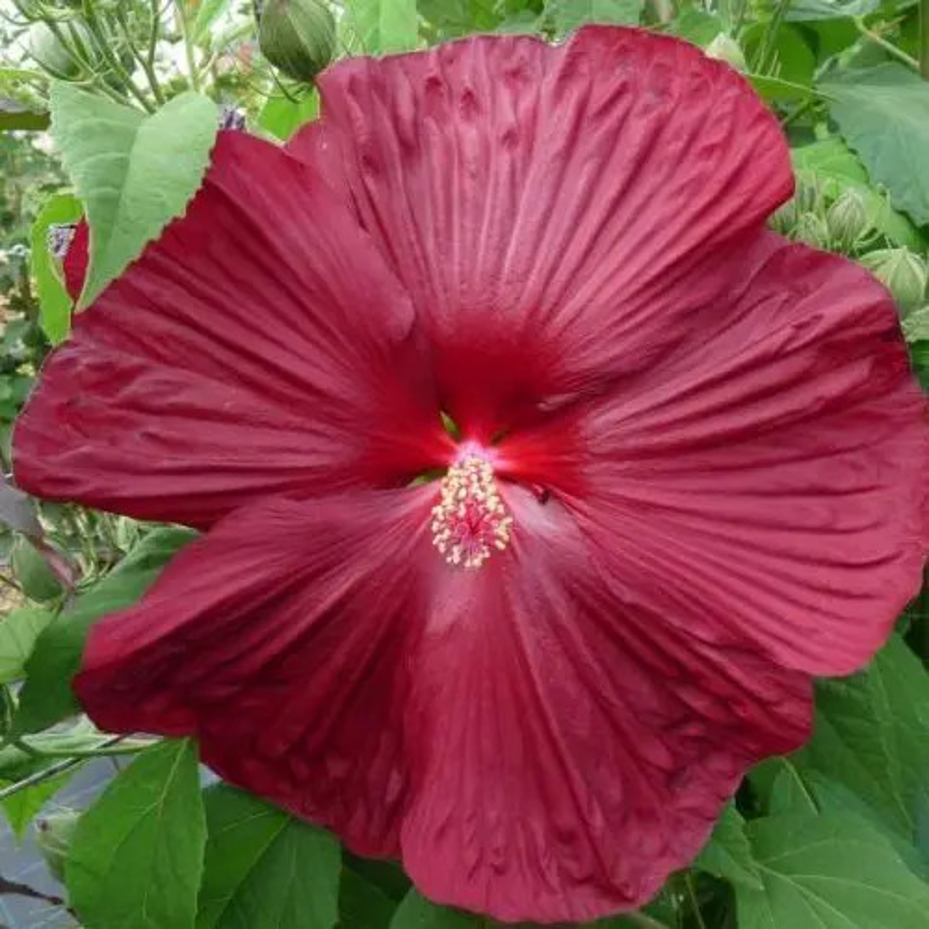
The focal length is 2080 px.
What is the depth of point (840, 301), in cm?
50.9
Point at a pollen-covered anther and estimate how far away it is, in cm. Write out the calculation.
Pixel: (471, 515)
Endpoints: (469, 567), (472, 456)
Size in pixels = √((472 − 469)² + (567 − 456)²) = 111 px
Actual size ≈ 2.9 cm
Depth = focal length × actual size ÷ size in pixels = 2080 × 2.9 ÷ 111 = 54.3 cm
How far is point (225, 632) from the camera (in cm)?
52.1
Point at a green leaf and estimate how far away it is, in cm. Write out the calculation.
Pixel: (129, 170)
Endpoints: (86, 305), (142, 114)
Size in pixels = √((142 − 86)² + (305 − 114)²) = 199 px
Actual size ≈ 4.6 cm
Depth = focal length × actual size ÷ size in pixels = 2080 × 4.6 ÷ 199 = 48.1 cm
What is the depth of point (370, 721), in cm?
53.5
